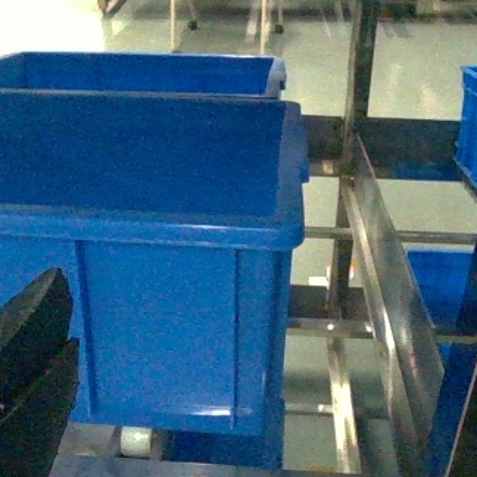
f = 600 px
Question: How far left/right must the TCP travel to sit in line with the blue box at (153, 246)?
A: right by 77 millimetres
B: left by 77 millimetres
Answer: B

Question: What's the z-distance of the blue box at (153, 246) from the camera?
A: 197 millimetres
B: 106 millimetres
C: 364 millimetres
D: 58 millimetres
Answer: C

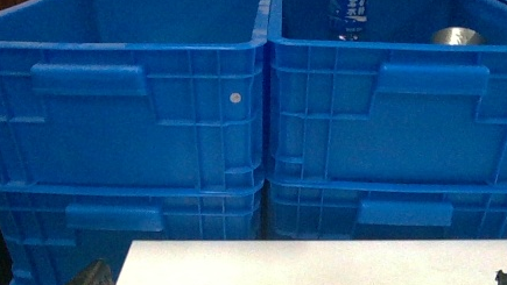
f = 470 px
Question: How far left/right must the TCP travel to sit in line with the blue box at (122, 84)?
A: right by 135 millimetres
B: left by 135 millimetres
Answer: B

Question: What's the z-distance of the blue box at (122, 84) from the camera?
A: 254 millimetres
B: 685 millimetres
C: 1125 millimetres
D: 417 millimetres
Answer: D

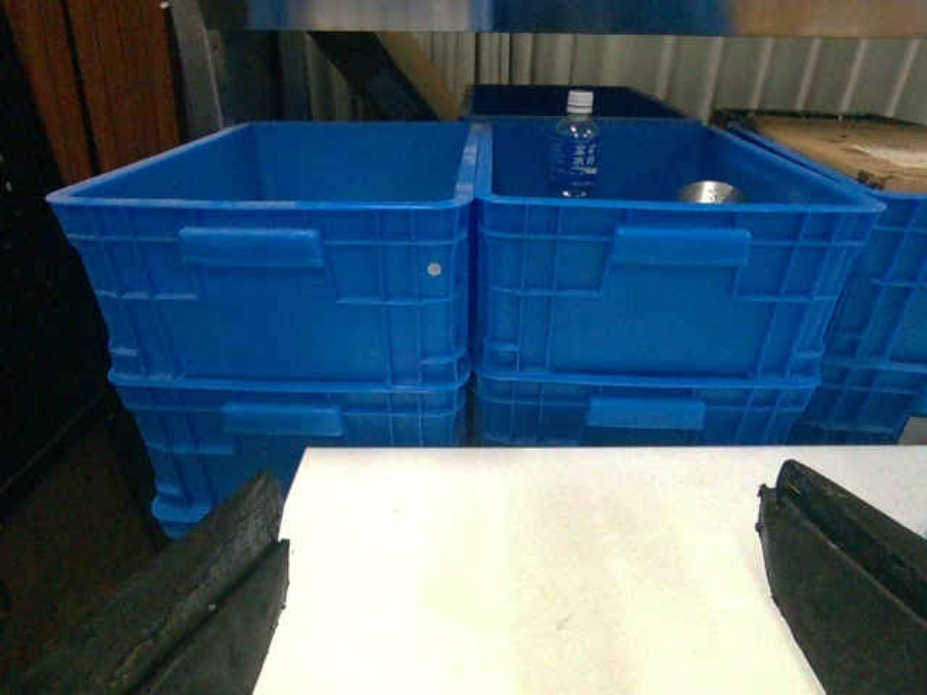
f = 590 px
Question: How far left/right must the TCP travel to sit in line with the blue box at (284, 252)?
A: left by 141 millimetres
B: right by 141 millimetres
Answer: A

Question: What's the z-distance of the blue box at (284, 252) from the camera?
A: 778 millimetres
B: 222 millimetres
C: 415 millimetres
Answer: C

